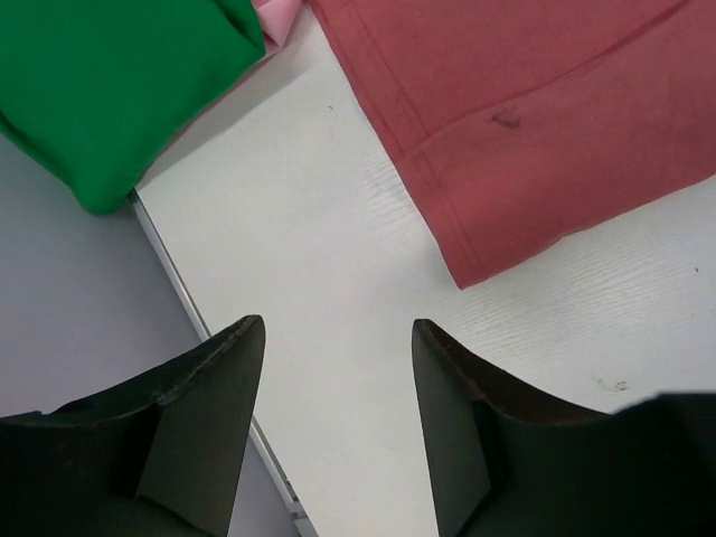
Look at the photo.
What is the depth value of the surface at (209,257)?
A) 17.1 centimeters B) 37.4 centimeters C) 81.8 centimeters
B)
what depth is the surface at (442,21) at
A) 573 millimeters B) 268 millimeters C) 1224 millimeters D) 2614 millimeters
B)
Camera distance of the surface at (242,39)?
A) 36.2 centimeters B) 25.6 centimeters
B)
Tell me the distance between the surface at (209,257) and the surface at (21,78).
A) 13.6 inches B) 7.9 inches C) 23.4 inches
B)
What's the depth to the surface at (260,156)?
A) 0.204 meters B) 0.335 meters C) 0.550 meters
B)
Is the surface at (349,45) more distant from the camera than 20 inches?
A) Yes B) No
B)
